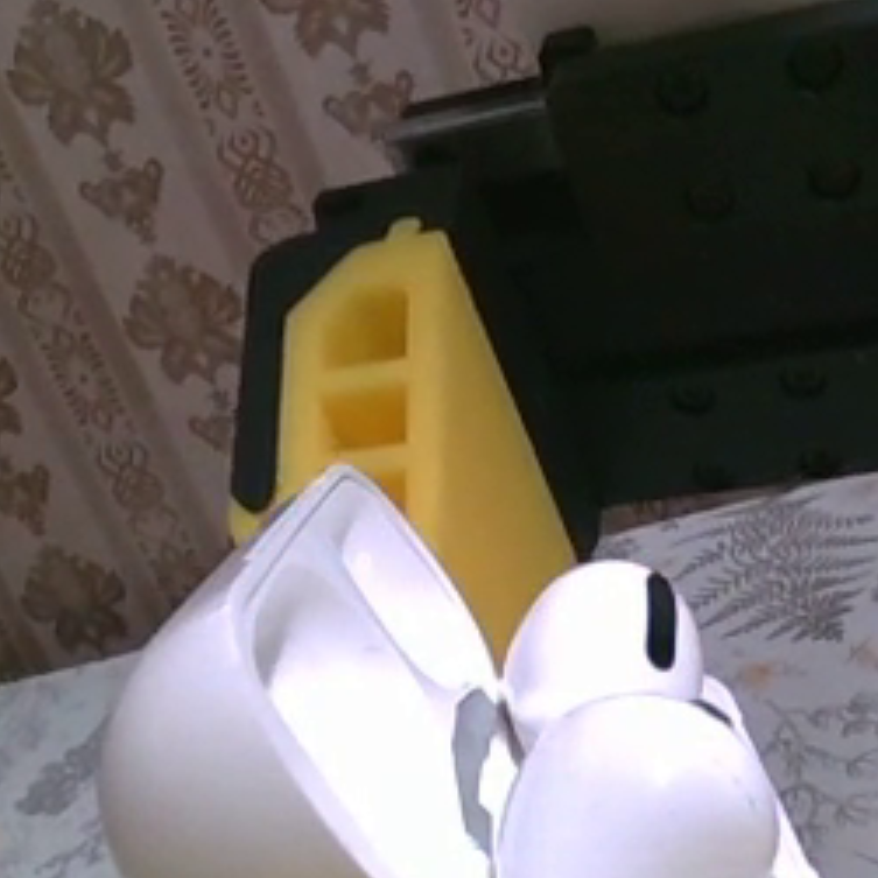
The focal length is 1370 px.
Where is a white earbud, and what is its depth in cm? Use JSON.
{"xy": [641, 827], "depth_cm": 6.9}
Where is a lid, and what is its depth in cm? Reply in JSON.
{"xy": [306, 764], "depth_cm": 6.2}
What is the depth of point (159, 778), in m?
0.062
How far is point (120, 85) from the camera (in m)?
0.677
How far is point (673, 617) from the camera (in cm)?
10.3
